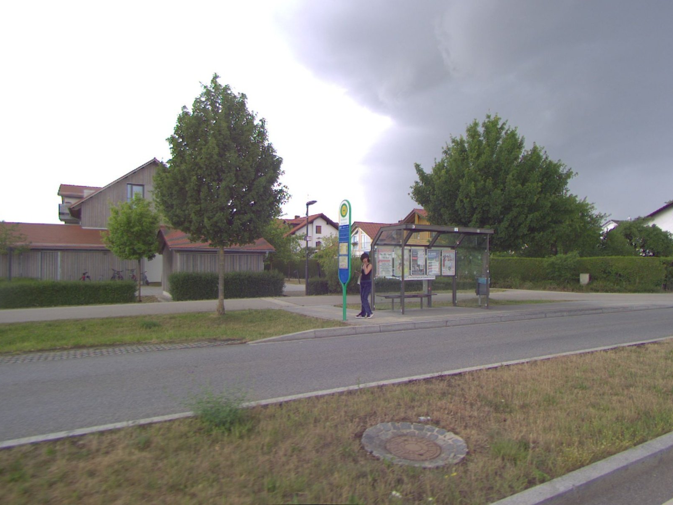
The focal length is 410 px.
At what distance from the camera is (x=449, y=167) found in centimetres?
1686

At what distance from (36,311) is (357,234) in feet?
157

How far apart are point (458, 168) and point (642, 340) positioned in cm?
917

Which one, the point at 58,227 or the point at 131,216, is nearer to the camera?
the point at 131,216

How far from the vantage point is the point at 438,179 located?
1572 centimetres

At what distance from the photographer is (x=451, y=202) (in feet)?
52.9

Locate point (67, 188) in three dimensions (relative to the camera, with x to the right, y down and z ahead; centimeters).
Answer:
(-2708, -620, 4049)

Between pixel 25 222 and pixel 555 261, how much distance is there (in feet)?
121

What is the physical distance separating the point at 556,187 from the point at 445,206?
12.9ft

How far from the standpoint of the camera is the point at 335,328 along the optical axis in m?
9.05

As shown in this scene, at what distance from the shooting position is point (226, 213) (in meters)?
11.0

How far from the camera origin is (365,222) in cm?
5779

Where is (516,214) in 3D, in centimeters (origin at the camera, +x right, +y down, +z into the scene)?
(632, -127, 1490)

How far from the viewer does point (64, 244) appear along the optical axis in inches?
1084

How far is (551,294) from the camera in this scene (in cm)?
1920

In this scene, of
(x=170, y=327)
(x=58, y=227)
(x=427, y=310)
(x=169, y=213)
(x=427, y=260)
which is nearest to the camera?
(x=170, y=327)

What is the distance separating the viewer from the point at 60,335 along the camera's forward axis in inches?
361

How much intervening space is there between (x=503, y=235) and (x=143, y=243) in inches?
614

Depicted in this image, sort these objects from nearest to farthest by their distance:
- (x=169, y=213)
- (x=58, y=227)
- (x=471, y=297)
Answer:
(x=169, y=213)
(x=471, y=297)
(x=58, y=227)

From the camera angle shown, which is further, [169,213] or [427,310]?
[427,310]

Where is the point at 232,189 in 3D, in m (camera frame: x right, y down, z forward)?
(-2.80, -1.63, 11.02)

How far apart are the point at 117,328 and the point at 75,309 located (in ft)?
11.7
